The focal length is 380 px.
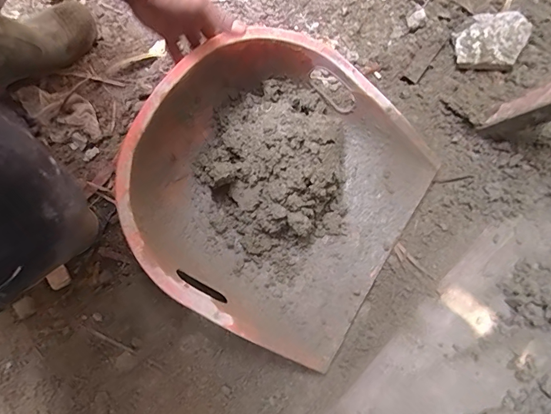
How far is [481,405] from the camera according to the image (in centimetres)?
55.0

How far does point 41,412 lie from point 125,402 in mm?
125

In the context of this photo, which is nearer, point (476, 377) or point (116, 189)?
point (116, 189)

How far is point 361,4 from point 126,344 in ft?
2.43

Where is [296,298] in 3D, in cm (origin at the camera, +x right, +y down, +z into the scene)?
(3.1, 14.0, 59.1)

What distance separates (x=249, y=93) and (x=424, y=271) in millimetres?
391

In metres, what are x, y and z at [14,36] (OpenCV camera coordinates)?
(-0.417, -0.272, 0.598)

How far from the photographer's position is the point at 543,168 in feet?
2.11

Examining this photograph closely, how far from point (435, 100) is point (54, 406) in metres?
0.79

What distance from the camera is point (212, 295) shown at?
527 mm

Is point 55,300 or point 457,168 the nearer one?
point 55,300

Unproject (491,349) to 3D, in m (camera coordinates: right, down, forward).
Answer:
(0.314, 0.208, 0.574)

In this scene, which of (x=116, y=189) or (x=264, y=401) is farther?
(x=264, y=401)

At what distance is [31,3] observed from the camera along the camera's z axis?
703 millimetres

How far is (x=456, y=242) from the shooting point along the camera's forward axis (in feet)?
2.04

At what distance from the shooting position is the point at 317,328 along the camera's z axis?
577 millimetres

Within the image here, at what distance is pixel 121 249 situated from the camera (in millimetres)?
605

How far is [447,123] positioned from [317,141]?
290 mm

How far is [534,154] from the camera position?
658 millimetres

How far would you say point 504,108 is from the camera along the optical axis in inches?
25.92

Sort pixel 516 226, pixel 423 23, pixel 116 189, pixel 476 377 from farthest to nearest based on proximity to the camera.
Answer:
1. pixel 423 23
2. pixel 516 226
3. pixel 476 377
4. pixel 116 189

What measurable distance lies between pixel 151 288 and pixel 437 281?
443 millimetres

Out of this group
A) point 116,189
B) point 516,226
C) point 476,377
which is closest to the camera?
point 116,189
